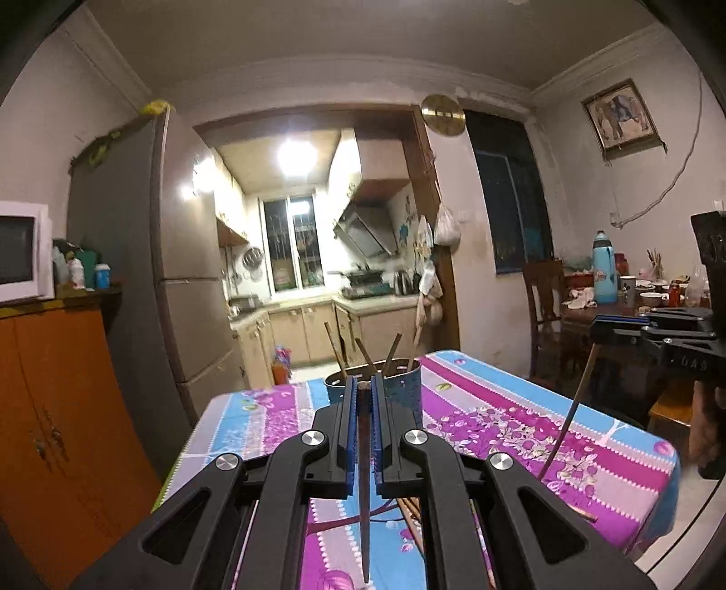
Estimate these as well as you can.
the point at [575, 367]–the point at [282, 273] distance (cm) = 355
depth reading for the point at [379, 347] (cm) = 191
the point at [575, 367] depth value (cm) = 172
depth to the point at [566, 376] (cm) = 157
range the point at [379, 347] to the point at [518, 314] (cm) = 106
depth order the point at [431, 470] vs the point at [205, 380] - farther = point at [205, 380]
spatial distance the point at [566, 376] to the point at [205, 380] (cm) = 217
depth of the point at [282, 273] (cm) = 371
